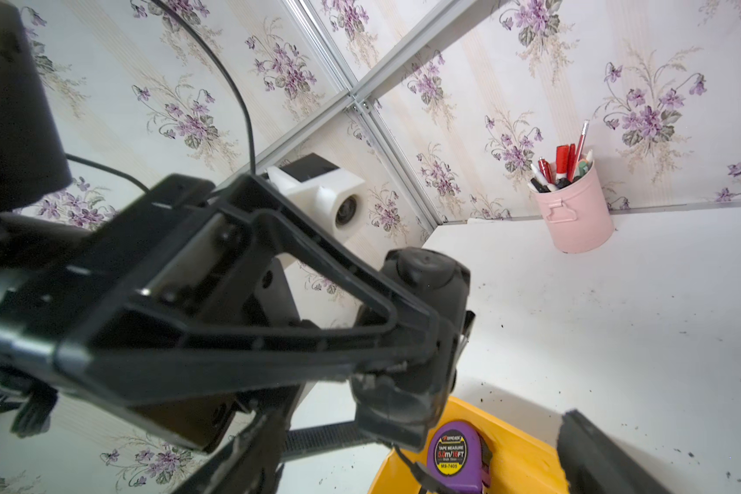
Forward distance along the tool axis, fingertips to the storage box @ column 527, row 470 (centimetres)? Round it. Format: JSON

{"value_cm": 12}

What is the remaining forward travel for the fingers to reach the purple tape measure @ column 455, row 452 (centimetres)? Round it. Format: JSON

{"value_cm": 14}

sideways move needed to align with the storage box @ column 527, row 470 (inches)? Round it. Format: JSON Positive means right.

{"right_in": 5}

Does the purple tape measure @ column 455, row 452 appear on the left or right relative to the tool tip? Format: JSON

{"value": "right"}

